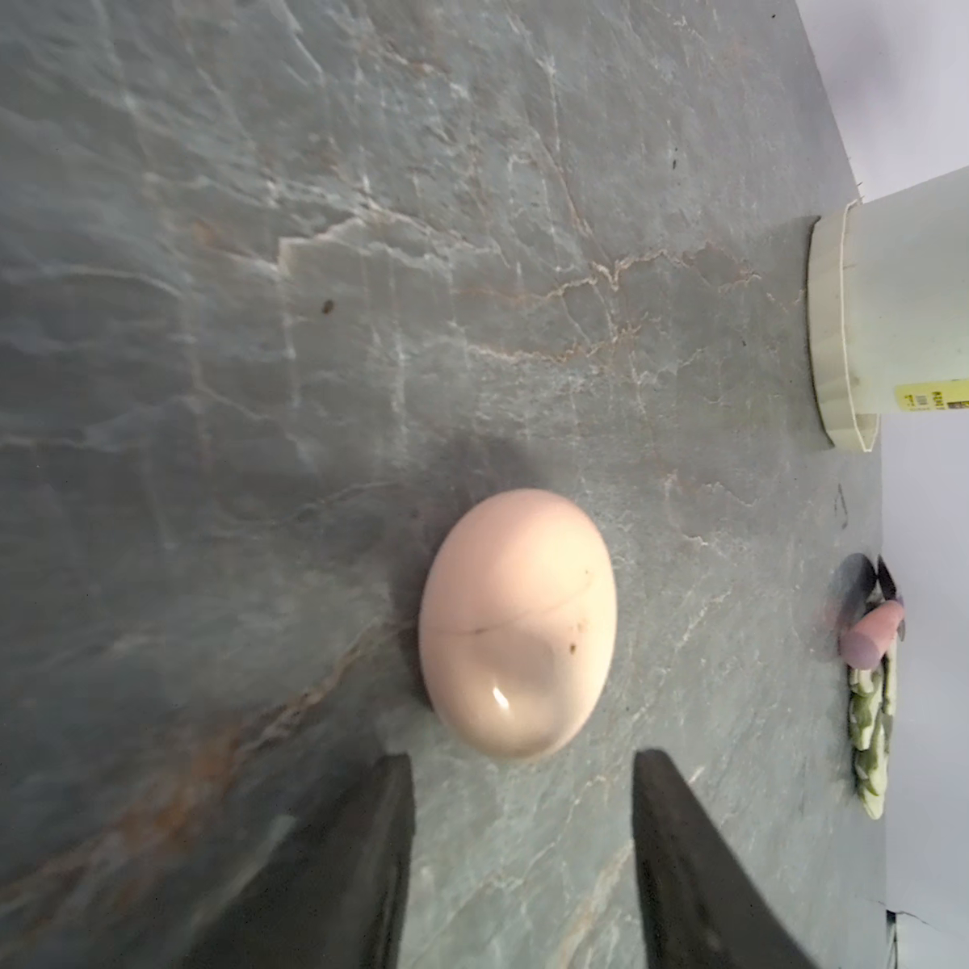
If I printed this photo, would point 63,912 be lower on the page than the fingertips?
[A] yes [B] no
A
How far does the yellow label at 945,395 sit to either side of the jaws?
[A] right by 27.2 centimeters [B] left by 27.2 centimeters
A
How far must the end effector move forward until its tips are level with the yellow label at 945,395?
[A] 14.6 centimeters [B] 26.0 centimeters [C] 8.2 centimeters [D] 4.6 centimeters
B
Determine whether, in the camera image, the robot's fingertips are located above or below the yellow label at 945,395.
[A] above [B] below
B
